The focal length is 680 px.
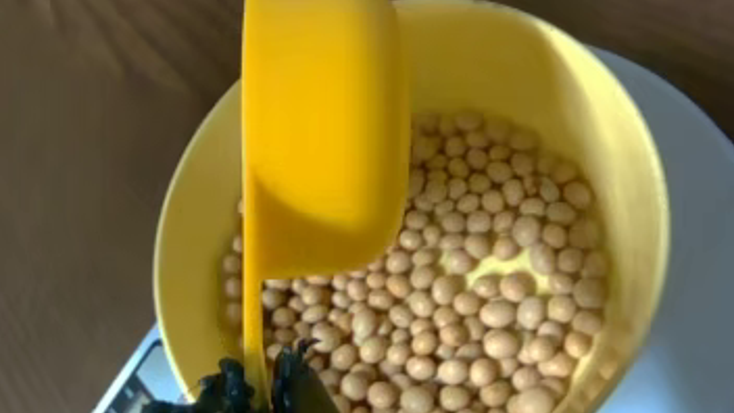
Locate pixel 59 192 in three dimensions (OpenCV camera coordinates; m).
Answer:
(-0.151, -0.006, 0.314)

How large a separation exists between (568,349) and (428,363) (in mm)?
33

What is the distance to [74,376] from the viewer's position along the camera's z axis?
0.898ft

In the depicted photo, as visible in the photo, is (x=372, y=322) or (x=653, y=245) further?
(x=372, y=322)

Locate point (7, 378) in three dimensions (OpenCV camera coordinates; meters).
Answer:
(-0.162, 0.079, 0.285)

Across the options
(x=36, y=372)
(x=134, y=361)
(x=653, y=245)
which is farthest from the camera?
(x=36, y=372)

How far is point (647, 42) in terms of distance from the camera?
0.794ft

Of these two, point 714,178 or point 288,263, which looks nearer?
point 288,263

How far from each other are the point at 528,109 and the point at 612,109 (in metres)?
0.033

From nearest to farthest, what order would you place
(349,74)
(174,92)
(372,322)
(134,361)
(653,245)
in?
(349,74), (653,245), (372,322), (134,361), (174,92)

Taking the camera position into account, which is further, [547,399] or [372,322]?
[372,322]

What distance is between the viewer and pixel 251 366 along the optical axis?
0.093 meters

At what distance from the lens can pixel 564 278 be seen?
0.585 ft

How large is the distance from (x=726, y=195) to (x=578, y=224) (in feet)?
0.111

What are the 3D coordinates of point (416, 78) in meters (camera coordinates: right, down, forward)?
(0.013, -0.036, 0.193)

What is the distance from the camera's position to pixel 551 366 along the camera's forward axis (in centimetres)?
17.1

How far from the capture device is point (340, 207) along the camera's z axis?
11.8 centimetres

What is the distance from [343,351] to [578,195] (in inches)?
2.85

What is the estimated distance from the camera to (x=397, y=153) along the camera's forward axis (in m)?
0.122

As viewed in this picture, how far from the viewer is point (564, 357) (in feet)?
0.560

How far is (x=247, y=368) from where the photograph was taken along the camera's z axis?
93 millimetres

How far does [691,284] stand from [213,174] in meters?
0.122

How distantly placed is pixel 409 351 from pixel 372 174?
0.076 meters
